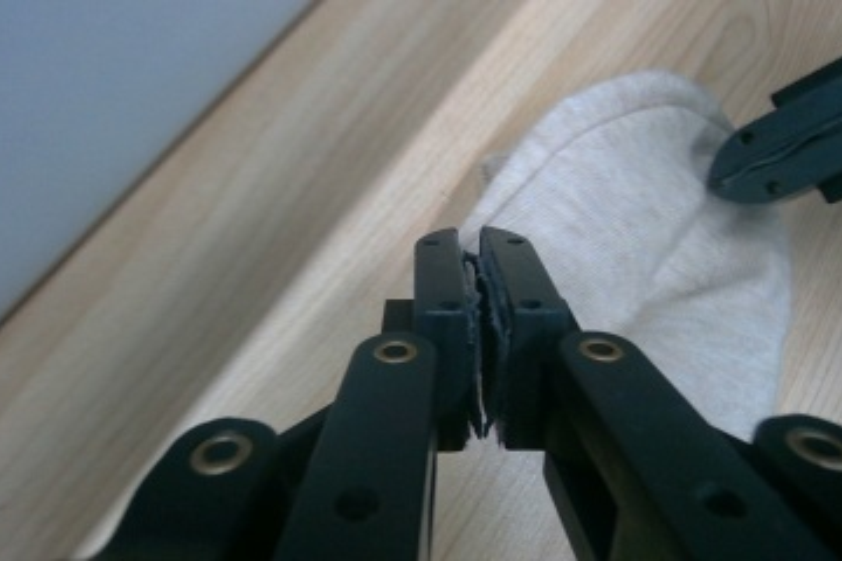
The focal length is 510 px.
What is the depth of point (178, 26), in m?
0.099
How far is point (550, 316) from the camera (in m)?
0.075
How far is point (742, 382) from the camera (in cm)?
10.6
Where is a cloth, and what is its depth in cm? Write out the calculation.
Pixel: (665, 258)
Edge pixels: (532, 130), (788, 315)
Size in the image = sqrt((788 - 532)^2 + (315 - 130)^2) = 316 px
Physical size: about 7.1 cm
Distance from the camera = focal length * physical size / size in the image = 510 * 7.1 / 316 = 11.5 cm
